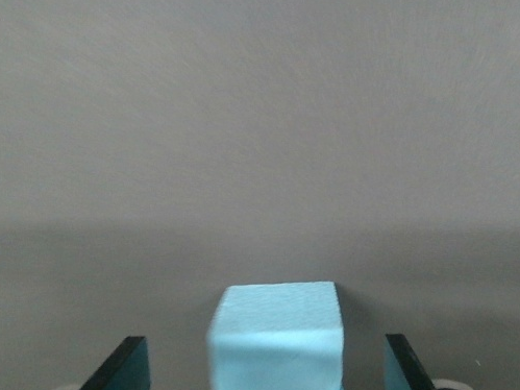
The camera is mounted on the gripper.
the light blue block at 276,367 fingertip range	0.4 in
